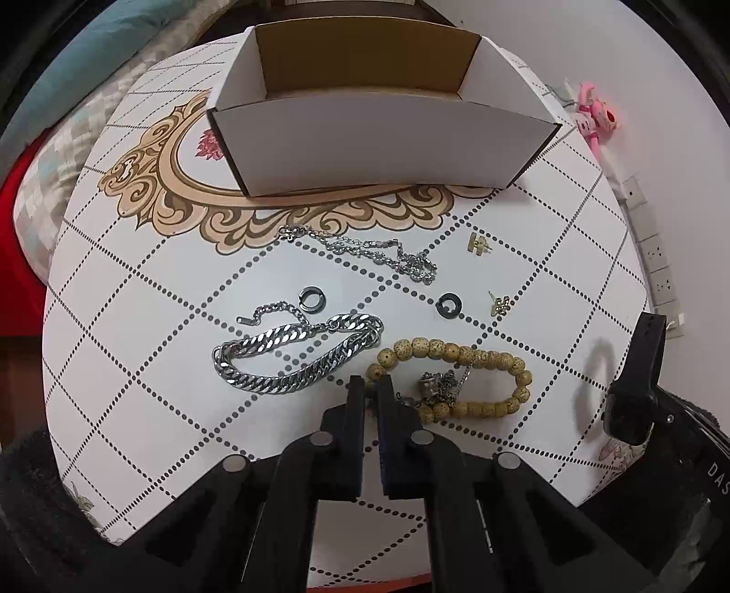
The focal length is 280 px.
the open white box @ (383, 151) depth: 13 centimeters
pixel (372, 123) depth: 11 centimeters
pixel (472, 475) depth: 7 centimeters
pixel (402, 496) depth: 7 centimeters
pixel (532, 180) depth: 17 centimeters
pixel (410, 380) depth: 14 centimeters
